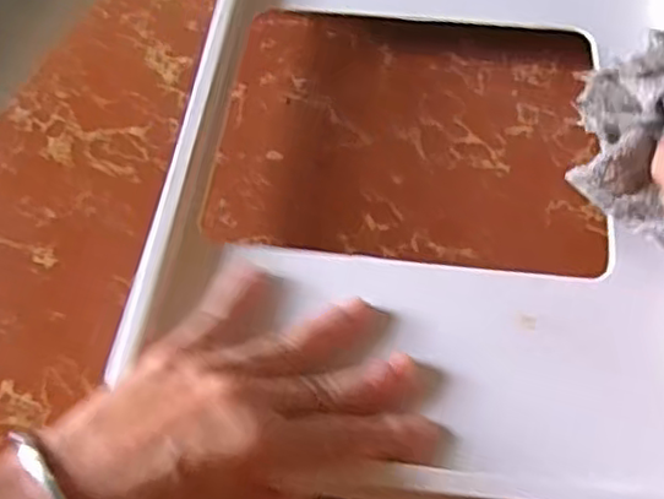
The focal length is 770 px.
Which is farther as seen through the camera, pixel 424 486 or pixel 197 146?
pixel 197 146

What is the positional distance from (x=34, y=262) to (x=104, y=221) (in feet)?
0.14

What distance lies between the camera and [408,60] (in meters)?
0.48

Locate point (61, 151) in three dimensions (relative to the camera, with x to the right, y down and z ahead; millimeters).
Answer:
(-161, -59, 459)

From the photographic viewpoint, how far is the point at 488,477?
334 mm

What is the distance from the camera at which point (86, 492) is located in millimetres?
283

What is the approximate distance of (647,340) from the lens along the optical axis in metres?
0.36

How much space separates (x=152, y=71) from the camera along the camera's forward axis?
48.7 cm

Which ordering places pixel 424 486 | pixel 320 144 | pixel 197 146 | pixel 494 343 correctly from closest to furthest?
pixel 424 486 < pixel 494 343 < pixel 197 146 < pixel 320 144

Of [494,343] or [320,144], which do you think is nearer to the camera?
[494,343]

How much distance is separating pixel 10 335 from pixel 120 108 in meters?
0.15

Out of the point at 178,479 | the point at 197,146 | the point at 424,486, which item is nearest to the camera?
the point at 178,479

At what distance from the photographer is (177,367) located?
32.1 cm

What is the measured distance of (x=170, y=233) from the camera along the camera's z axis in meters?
0.38

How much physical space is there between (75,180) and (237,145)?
9.5cm

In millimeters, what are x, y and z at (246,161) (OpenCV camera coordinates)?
(-49, -52, 446)

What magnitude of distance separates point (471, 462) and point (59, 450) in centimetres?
16.5

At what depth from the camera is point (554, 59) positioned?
48.4 cm

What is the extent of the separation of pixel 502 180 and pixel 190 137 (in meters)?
0.18

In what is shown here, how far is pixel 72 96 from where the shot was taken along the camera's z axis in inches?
18.86

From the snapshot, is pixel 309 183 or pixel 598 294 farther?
pixel 309 183

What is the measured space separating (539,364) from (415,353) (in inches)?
2.26

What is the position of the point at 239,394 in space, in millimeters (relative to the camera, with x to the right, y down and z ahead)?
(-36, 55, 307)
